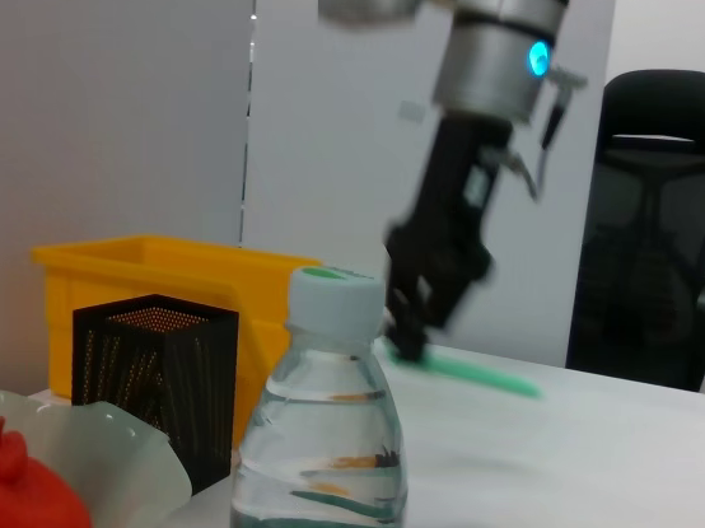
1. Find the distance between the spot at column 162, row 27 and the camera. In cm, please.
76.5cm
2. In the actual world, the black office chair at column 652, row 222 is how far from the spot at column 141, row 112, in cm?
177.6cm
3. Depth to the spot at column 676, row 140, please. In cm, please.
219.1cm
4. Distance of the spot at column 384, row 113 from the lens, in cm?
89.9cm
5. Depth comparison between the spot at column 157, row 437 and the black office chair at column 652, row 222: which is farther?
the black office chair at column 652, row 222
6. What's the distance from my viewpoint to the spot at column 141, row 112, in cm?
75.3cm
7. Guess how far the spot at column 250, row 403 is from the lens. In cm, please.
52.9cm
8. I'd like the distance from the camera to the spot at column 430, row 124. In cm, please.
88.9cm
